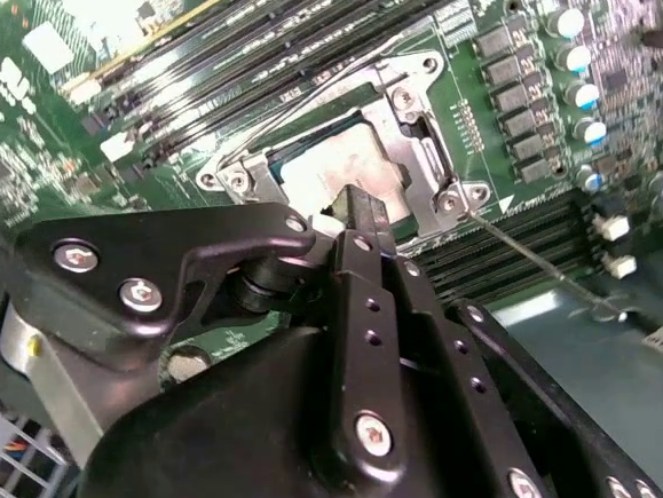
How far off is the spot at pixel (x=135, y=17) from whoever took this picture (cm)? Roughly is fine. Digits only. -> 15
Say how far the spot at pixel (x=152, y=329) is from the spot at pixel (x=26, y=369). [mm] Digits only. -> 27
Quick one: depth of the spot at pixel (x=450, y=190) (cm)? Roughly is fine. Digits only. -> 18
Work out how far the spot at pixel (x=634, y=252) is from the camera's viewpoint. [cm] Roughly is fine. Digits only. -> 20
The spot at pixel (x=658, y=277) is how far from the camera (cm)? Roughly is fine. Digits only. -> 19
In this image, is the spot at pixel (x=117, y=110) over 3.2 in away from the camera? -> Yes.
